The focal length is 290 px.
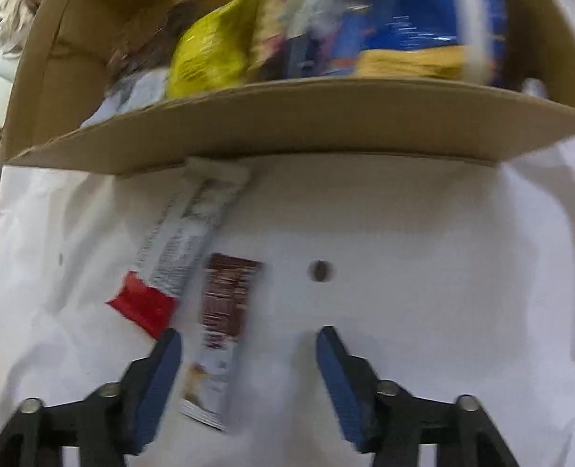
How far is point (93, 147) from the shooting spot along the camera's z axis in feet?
0.35

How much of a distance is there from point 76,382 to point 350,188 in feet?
0.72

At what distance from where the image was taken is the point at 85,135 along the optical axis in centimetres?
8.8

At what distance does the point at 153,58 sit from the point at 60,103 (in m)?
0.07

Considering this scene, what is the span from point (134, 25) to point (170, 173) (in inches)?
6.53

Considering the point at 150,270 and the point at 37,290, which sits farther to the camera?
the point at 37,290

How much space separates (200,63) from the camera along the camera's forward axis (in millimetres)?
116

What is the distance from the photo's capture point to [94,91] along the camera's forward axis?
0.16 metres

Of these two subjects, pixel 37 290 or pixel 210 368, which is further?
pixel 37 290

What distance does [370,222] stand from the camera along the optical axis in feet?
0.45

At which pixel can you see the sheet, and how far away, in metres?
(425, 276), 0.125 metres

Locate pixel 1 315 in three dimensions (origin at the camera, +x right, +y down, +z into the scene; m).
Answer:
(-0.302, 0.080, 0.186)

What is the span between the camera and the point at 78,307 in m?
0.16

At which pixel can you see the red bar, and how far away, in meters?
(166, 267), 0.139 meters

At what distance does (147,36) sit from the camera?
18.3 centimetres

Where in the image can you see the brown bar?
(221, 337)

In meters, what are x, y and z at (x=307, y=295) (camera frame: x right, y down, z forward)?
(0.010, 0.029, 0.135)

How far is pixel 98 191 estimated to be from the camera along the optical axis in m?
0.18

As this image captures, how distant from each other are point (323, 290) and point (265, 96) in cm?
9.1

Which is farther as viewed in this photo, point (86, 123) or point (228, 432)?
point (86, 123)
